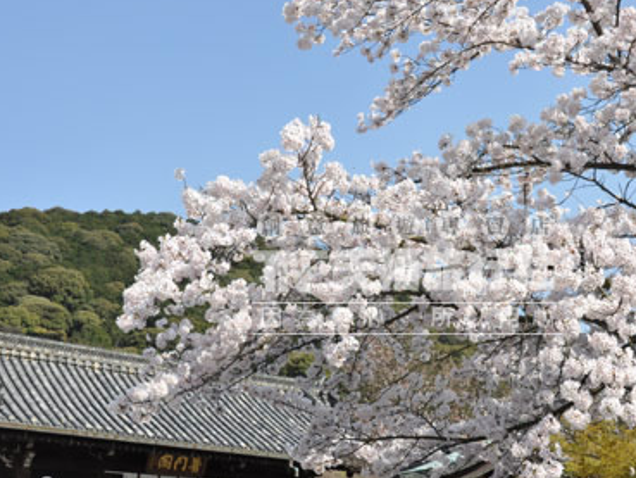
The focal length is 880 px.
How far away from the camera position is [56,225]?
81243mm

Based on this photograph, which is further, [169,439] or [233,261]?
[169,439]

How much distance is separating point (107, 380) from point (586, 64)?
17.2 meters

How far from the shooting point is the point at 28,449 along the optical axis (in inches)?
710

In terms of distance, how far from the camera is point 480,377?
989 cm

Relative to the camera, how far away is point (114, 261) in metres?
73.0

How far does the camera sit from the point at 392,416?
9750mm

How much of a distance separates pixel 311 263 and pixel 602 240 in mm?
2787

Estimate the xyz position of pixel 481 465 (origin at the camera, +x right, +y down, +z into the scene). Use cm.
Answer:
(228, 315, 1208)

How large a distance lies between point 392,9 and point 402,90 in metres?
0.92

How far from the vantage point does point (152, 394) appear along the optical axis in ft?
28.2

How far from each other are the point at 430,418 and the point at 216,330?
2.87 m

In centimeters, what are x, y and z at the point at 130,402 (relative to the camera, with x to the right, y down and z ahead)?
(-184, 162, 881)

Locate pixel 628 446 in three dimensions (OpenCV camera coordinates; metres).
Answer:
(4.21, 2.81, 11.61)

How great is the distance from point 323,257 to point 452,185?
146 centimetres

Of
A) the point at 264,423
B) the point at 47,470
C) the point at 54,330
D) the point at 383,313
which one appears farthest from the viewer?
the point at 54,330

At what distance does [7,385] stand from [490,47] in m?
14.5

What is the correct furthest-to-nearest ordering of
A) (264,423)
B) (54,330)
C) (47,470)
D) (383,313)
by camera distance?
(54,330) > (264,423) > (47,470) > (383,313)

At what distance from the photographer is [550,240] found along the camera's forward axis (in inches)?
317

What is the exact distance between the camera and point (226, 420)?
21.7 meters

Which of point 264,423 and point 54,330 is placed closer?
point 264,423

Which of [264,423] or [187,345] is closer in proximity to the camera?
[187,345]

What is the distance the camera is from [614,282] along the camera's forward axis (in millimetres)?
7461
